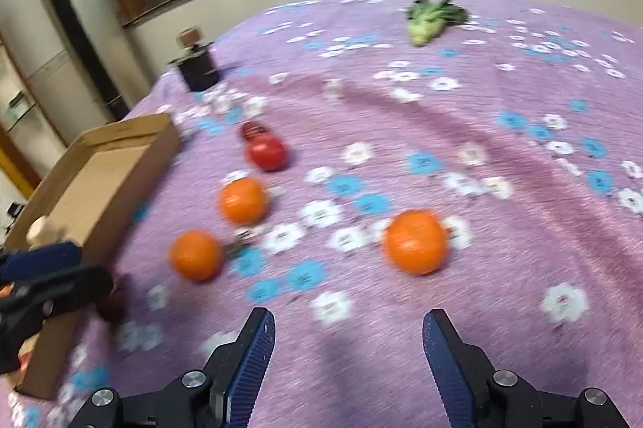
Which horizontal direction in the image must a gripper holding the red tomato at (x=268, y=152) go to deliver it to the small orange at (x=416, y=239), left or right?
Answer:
right
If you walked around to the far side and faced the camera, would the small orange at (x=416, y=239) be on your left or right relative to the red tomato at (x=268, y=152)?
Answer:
left
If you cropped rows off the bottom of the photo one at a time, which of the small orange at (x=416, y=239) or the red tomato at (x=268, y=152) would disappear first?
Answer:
the small orange
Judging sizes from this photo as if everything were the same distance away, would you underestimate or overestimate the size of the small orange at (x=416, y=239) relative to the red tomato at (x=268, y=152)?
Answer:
overestimate
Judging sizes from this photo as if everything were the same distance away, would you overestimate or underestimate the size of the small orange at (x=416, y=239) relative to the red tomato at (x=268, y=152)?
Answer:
overestimate
